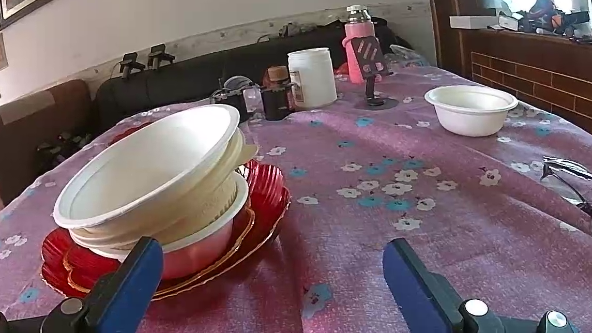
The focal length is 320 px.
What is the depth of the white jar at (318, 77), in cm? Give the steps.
Actual size ≈ 8.1 cm
Edges: (292, 82), (333, 75)
Size in pixels = sqrt((333 - 292)^2 + (82 - 75)^2) = 42 px
Depth = focal length * actual size / size in pixels = 320 * 8.1 / 42 = 61.7 cm
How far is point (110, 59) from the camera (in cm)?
182.1
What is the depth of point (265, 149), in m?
0.439
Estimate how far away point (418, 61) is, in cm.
127.0
